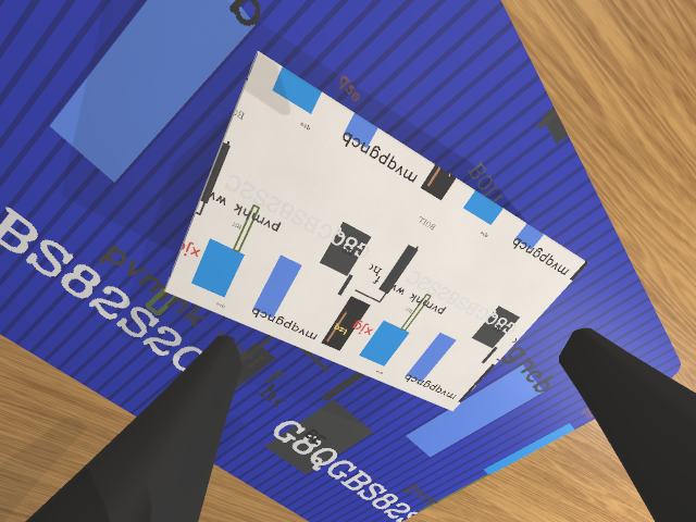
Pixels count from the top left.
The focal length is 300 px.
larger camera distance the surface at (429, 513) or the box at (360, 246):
The surface at (429, 513)
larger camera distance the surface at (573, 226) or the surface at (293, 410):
The surface at (293, 410)
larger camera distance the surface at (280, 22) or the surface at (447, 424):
The surface at (447, 424)
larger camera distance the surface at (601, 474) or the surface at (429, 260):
The surface at (601, 474)
